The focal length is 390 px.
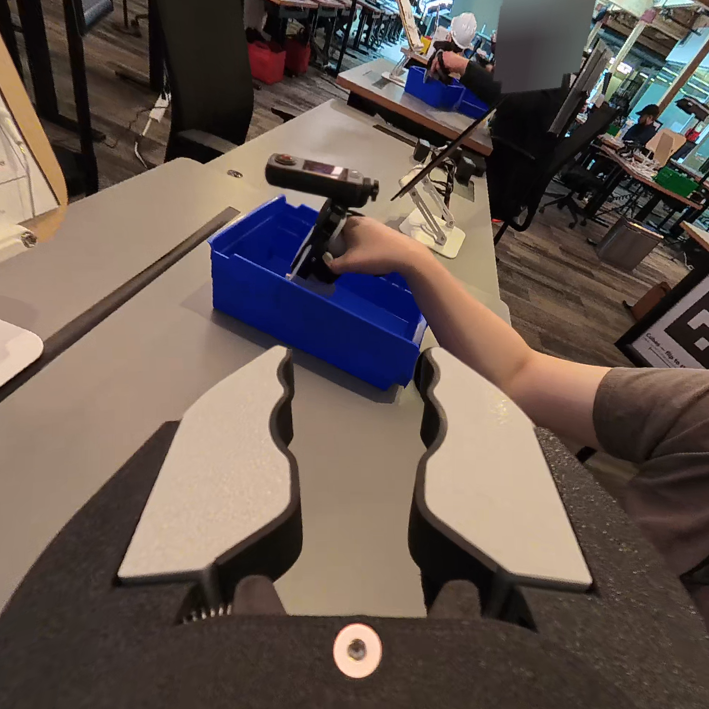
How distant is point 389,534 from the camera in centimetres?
39.2

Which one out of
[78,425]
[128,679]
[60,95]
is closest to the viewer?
[128,679]

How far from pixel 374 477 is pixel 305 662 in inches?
15.87

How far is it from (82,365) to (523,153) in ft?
7.043

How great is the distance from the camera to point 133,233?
1.971 feet

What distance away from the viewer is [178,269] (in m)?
0.579

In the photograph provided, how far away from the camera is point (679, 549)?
1.167 ft

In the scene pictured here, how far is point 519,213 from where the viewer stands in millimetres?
2139

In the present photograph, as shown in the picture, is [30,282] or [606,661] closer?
[606,661]

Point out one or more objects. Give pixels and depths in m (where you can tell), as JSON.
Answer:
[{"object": "white phone stand", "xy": [430, 231]}, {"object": "grey table", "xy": [106, 414], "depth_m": 0.385}, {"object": "blue bin", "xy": [319, 318], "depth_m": 0.491}]

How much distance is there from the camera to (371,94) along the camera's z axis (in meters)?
1.771

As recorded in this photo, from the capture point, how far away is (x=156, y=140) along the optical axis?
2446 mm

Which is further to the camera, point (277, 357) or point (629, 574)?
point (277, 357)

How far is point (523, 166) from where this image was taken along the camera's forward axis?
2.005 m

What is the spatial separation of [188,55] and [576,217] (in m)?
4.474

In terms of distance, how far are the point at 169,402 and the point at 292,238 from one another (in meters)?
0.355

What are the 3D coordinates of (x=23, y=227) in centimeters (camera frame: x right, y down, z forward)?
(-26.2, -9.9, 32.2)

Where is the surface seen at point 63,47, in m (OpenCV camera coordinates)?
(-2.091, -2.190, 2.995)
